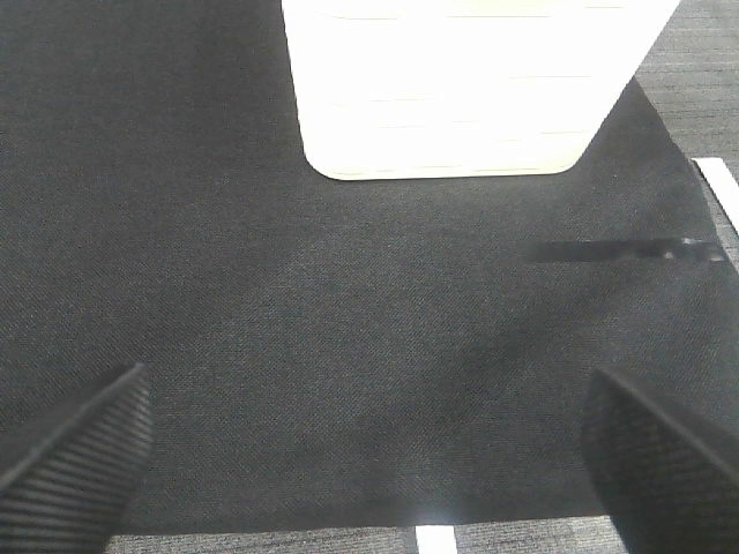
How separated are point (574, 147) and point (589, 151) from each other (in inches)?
2.23

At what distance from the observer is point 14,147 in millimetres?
451

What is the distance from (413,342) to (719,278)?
0.720 ft

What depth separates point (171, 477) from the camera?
12.54 inches

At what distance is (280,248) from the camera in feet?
1.337

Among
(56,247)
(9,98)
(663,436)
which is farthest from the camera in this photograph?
(9,98)

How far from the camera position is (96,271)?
390 millimetres

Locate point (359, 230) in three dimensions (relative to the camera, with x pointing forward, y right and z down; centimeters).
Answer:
(41.9, -0.7, -2.0)

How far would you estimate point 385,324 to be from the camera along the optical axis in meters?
0.376

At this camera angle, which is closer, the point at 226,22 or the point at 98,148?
the point at 98,148

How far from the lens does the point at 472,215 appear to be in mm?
431

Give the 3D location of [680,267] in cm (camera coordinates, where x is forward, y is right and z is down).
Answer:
(40.8, 21.8, 0.7)

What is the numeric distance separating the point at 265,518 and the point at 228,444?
0.150 feet

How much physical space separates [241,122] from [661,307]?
345 millimetres

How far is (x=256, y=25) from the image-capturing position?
0.556 meters

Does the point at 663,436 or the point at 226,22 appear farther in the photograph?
the point at 226,22

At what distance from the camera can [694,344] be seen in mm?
372

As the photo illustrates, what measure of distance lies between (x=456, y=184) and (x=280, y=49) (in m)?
0.219

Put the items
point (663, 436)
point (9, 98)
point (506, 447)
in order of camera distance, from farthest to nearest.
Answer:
point (9, 98) → point (506, 447) → point (663, 436)

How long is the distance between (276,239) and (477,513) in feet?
0.718

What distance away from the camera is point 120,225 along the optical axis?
41.3 centimetres

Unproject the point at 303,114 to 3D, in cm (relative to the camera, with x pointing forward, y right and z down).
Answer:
(39.1, -4.5, -9.6)

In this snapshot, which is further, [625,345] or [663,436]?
[625,345]
